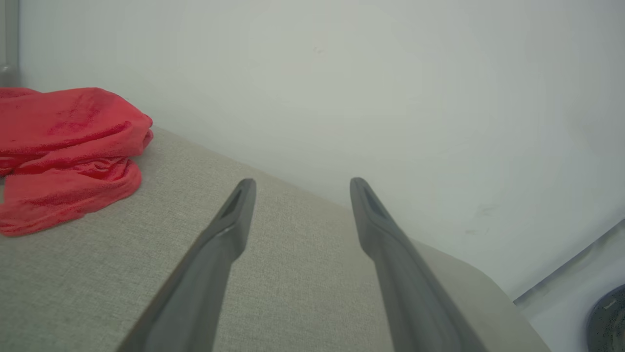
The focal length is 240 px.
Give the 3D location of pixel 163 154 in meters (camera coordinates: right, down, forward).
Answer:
(-0.226, -0.022, 0.363)

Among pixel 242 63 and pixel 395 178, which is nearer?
pixel 242 63

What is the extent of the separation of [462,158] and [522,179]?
23.9 cm

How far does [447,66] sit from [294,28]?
38.0 centimetres

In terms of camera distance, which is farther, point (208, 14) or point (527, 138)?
point (527, 138)

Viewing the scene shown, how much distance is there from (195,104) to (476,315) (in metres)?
0.75

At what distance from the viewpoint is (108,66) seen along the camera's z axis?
0.55 m

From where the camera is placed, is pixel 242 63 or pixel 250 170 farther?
pixel 242 63

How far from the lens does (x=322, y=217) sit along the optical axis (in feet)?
1.42

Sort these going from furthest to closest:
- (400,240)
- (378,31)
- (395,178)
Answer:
(395,178)
(378,31)
(400,240)

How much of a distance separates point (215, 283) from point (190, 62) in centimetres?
61.1

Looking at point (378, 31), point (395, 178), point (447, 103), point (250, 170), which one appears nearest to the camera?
point (250, 170)

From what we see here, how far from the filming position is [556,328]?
89.6 cm

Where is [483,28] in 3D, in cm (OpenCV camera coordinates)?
(40.6, -33.2, 53.8)

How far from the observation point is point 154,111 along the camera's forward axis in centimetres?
59.4

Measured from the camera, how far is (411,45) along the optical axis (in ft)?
1.80

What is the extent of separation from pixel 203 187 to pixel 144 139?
0.10 metres

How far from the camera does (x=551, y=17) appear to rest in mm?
529

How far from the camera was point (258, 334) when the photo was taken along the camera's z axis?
0.710 ft

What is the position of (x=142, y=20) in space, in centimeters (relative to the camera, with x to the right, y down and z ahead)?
(-37.1, -32.9, 50.6)

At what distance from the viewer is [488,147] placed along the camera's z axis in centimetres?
67.3

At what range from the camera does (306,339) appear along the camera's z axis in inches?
9.18

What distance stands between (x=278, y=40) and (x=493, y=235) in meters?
0.94
